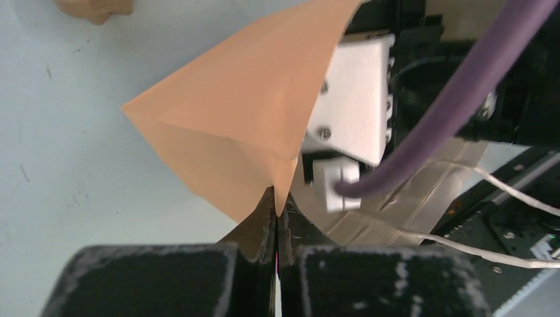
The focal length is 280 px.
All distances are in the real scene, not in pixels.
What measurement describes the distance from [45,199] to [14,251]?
6.6 cm

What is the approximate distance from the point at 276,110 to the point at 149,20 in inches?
15.94

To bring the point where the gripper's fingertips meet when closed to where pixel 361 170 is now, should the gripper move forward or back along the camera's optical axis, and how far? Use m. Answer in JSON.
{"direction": "back", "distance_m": 0.020}

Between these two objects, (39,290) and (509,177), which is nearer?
(39,290)

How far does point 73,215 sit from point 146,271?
1.326 ft

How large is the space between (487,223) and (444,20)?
35.4 centimetres

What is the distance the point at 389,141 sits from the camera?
164 millimetres

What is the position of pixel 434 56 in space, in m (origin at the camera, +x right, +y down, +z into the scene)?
(0.085, -0.057, 0.155)

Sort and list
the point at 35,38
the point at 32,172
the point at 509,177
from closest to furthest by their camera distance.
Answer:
the point at 32,172, the point at 35,38, the point at 509,177

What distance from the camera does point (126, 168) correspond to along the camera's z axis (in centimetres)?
37.1

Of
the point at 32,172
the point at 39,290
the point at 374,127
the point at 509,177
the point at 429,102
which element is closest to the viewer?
the point at 374,127

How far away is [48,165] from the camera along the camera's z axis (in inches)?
14.13

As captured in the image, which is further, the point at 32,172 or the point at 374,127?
the point at 32,172

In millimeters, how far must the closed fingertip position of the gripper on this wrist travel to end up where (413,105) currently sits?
91

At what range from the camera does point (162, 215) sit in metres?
0.364

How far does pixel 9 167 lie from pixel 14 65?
5.59 inches

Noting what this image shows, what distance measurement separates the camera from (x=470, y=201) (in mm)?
431

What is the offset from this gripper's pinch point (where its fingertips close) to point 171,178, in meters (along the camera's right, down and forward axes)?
(-0.144, 0.007, 0.225)

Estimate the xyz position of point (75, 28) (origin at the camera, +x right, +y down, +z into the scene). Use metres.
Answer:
(-0.296, -0.188, 0.404)

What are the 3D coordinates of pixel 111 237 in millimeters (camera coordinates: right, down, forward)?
(-211, 97, 350)

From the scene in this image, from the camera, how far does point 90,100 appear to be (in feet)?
1.260

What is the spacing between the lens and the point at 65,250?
340 millimetres

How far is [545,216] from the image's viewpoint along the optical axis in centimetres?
42.0

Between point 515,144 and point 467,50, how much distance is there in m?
0.055

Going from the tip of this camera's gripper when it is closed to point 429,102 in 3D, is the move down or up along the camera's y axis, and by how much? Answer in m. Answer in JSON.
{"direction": "up", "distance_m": 0.049}

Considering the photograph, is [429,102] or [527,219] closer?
[429,102]

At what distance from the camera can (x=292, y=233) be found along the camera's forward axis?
0.282ft
